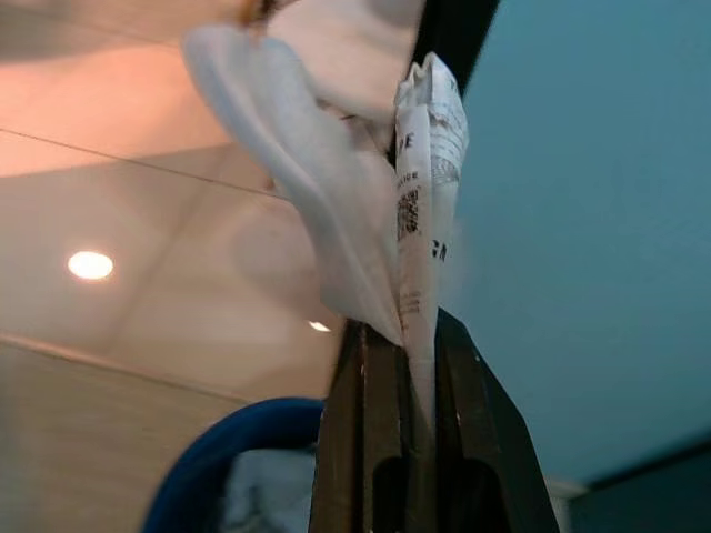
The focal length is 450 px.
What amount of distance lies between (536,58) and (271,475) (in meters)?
0.539

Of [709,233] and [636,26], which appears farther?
[709,233]

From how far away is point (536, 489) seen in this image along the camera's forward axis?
62 millimetres

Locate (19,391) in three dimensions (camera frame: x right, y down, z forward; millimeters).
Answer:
(-602, 231, 803)

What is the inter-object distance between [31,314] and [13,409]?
17.4cm

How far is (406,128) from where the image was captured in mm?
99

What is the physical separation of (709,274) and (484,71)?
223mm

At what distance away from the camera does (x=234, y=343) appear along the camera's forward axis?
2.894 feet

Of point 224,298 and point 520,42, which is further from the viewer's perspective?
point 224,298

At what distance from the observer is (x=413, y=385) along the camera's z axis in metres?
0.075

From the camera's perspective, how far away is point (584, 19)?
0.193 m

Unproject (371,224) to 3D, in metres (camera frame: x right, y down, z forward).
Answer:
(0.003, -0.008, 0.093)

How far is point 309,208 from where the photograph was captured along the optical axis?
9.4 cm

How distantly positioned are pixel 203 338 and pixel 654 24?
0.846 meters

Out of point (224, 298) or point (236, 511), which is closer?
point (236, 511)

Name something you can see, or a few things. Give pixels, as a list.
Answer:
- crumpled white wrapper (367, 189)

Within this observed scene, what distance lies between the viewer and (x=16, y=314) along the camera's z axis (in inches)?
33.74

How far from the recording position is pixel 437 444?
7.2cm
